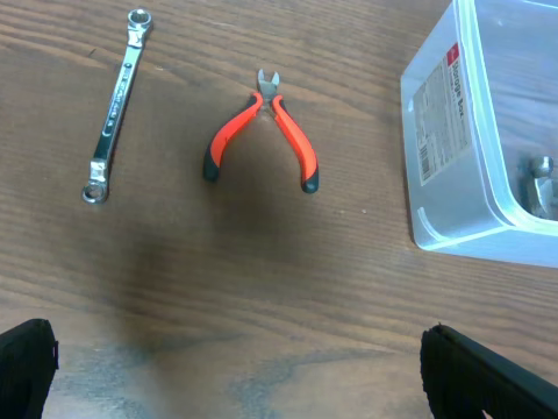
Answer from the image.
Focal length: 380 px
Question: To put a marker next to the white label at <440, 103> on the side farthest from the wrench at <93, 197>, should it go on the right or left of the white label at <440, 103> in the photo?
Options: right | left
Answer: right

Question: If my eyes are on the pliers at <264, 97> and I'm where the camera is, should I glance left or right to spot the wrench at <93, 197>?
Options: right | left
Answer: left

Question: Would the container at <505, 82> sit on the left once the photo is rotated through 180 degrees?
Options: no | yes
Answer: yes

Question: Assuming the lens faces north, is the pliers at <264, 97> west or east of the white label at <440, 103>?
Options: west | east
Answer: west

